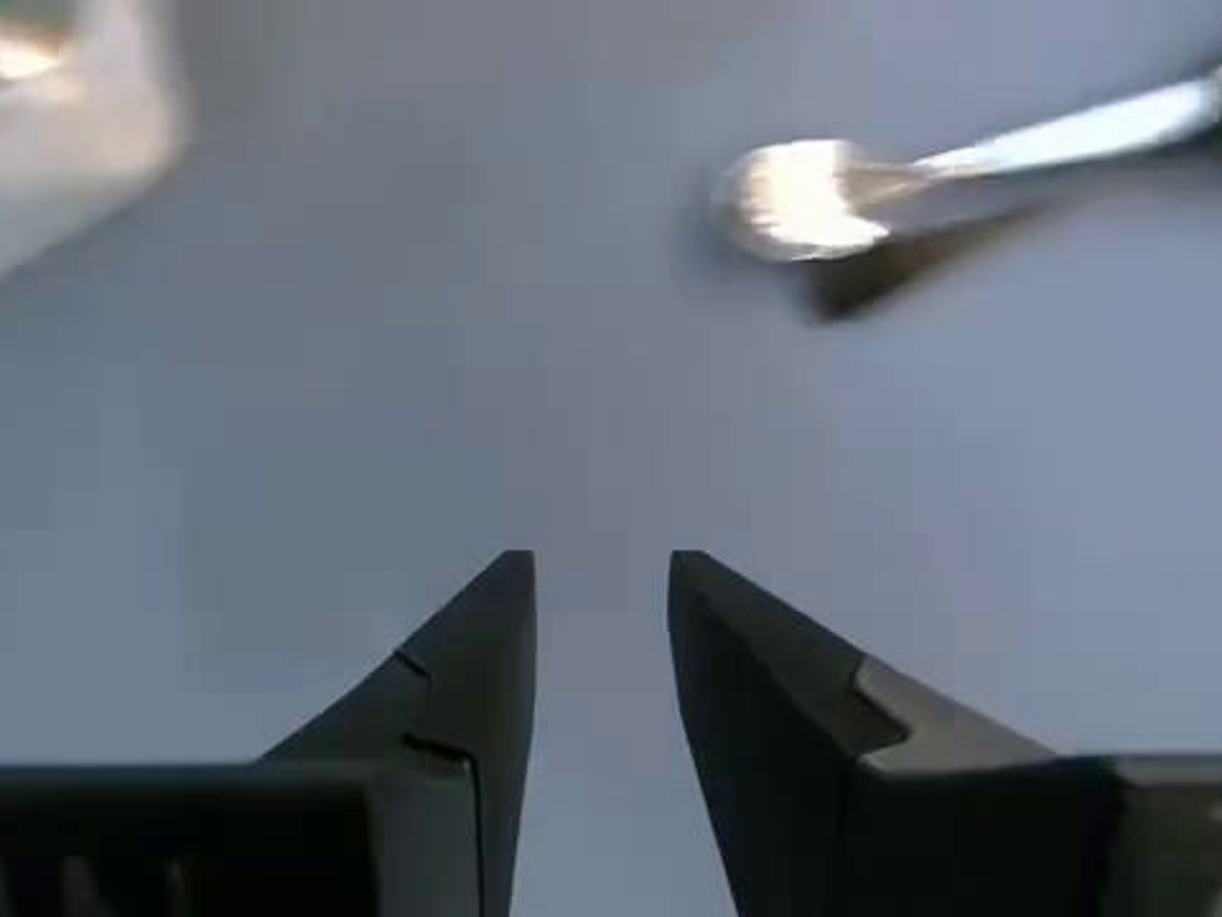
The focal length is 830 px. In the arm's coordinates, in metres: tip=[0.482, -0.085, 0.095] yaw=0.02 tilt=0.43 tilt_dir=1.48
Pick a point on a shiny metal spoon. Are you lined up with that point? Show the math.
Shiny metal spoon: at (815, 202)
Going straight down, the gripper lands at: (568, 560)
Error right in the image: about 0.062 m
Error up in the image: about 0.089 m
Image right, in the arm's axes = (cos(yaw), sin(yaw)) = (cos(0.02), sin(0.02)) = (1.000, 0.020)
Image up, in the arm's axes = (-sin(yaw), cos(yaw)) = (-0.020, 1.000)
Move = error right * image right + error up * image up = 0.062 * (1.000, 0.020) + 0.089 * (-0.020, 1.000) = (0.060, 0.090) m
Target = tip + move = (0.482, -0.085) + (0.060, 0.090) = (0.542, 0.005) m
Length of the move = sqrt(0.060^2 + 0.090^2) = 0.108 m
Lined up (within 0.02 m)? 0.108 >= 0.02, so no
